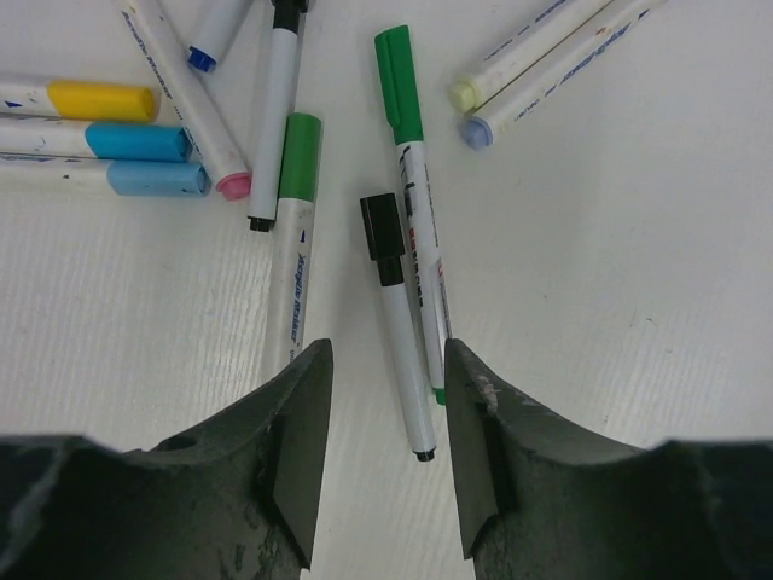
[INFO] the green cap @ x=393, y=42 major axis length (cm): 4
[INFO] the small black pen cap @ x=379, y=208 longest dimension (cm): 3
